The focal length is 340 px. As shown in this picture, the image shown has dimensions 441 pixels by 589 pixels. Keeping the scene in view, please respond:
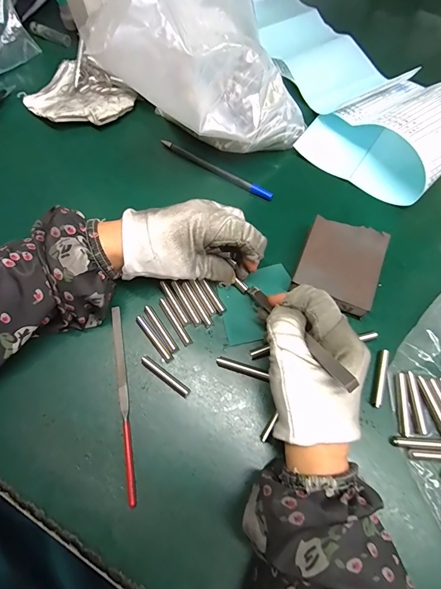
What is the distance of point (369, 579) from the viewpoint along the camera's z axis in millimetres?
179

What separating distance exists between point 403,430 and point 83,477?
0.819 feet

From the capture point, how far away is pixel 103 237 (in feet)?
0.88

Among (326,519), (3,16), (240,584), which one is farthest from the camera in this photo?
(3,16)

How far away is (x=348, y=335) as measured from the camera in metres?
0.21

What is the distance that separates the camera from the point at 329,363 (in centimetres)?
21.1

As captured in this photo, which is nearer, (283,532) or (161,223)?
(283,532)

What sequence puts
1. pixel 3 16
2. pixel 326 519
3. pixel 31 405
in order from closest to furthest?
pixel 326 519
pixel 31 405
pixel 3 16

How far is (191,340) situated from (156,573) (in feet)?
0.54

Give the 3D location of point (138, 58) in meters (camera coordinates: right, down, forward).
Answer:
(-0.057, -0.163, 0.233)

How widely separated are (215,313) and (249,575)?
0.19 meters

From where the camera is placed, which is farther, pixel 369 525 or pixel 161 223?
pixel 161 223

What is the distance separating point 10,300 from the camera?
0.25 meters

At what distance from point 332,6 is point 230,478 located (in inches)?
30.03

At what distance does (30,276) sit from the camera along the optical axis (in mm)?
252

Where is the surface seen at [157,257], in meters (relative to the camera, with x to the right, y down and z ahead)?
(-0.050, -0.030, 0.269)

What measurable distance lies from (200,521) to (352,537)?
110mm

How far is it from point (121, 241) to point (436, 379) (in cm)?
28.0

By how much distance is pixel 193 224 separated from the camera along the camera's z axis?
0.26 m

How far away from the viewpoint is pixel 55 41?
0.46 m

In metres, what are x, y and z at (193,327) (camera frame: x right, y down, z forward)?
(-0.024, 0.029, 0.300)

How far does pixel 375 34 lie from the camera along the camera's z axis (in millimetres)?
621

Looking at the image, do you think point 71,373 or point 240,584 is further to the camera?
point 71,373
